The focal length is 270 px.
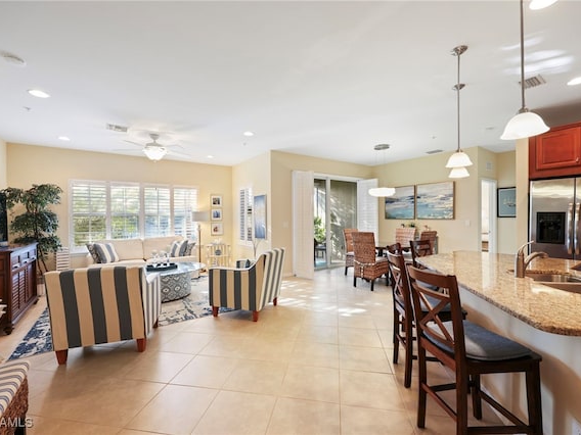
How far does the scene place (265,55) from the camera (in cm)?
234

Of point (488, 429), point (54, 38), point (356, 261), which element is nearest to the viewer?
point (488, 429)

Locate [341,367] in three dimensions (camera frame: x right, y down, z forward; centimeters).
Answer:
(45, 134, 239)

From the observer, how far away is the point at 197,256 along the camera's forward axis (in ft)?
22.3

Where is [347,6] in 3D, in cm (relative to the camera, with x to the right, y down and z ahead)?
(38, -142, 180)

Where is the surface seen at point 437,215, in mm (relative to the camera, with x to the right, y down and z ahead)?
(3315, -35, 6060)

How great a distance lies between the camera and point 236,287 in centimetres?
348

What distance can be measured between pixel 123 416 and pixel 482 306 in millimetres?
2695

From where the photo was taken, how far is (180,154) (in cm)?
520

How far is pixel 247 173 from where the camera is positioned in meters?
6.65

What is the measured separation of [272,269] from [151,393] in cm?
190

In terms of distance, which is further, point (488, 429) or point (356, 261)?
point (356, 261)

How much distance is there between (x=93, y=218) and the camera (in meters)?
5.68

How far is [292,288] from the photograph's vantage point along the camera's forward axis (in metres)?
4.98

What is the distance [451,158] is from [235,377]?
3.04m

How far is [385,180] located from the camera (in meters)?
7.24

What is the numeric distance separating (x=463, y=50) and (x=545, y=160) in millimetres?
2360

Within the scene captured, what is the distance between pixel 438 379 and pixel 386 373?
0.42 metres

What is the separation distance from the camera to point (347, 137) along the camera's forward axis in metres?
4.82

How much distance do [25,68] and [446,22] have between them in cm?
367

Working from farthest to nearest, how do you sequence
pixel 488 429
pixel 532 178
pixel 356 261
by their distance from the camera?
pixel 356 261 > pixel 532 178 > pixel 488 429

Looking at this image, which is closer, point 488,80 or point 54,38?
point 54,38

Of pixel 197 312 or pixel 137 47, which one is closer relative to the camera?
pixel 137 47
